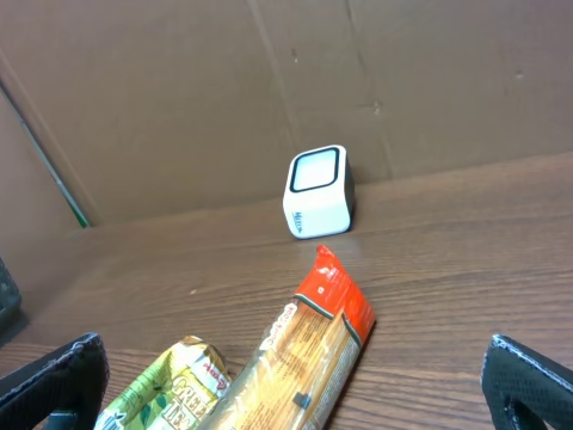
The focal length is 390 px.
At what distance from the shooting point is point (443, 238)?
438 millimetres

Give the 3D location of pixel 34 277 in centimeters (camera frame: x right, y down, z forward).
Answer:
(-52.6, 13.1, 81.2)

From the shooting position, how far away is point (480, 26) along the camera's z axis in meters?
0.484

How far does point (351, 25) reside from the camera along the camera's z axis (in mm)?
546

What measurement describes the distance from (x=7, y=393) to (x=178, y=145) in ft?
2.510

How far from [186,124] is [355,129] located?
1.103ft

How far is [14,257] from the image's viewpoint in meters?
0.977

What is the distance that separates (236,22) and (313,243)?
37.1 centimetres

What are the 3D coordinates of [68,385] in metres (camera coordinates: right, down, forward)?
(-0.045, 0.035, 0.080)

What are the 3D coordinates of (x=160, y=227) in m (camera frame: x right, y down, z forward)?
(-0.264, 0.026, 0.820)

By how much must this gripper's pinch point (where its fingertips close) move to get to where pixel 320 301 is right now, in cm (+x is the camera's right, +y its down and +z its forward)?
(2.7, 3.9, 23.4)

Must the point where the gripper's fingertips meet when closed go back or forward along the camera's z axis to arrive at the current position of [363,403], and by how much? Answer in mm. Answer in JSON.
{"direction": "forward", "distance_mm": 196}

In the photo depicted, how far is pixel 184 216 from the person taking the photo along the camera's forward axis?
0.829m

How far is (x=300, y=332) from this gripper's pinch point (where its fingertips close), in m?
0.219

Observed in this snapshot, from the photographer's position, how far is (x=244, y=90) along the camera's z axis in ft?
2.188

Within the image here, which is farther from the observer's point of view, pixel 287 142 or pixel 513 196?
pixel 287 142

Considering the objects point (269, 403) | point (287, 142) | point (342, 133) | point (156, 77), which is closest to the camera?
point (269, 403)

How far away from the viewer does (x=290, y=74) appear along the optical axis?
2.028ft

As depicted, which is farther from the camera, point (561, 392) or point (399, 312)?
point (399, 312)

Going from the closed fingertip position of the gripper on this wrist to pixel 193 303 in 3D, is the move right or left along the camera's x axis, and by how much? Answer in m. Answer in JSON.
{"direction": "left", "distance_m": 0.121}

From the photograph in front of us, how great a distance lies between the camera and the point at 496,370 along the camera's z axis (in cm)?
8.8

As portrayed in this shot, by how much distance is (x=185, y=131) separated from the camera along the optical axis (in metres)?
0.767

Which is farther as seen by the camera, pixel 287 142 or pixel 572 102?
pixel 287 142

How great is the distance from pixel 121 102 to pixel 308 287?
0.655 meters

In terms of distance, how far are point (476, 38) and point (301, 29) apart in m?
0.244

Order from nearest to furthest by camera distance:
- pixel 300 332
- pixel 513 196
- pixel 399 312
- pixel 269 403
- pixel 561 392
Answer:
pixel 561 392
pixel 269 403
pixel 300 332
pixel 399 312
pixel 513 196

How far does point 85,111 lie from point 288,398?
82.2 centimetres
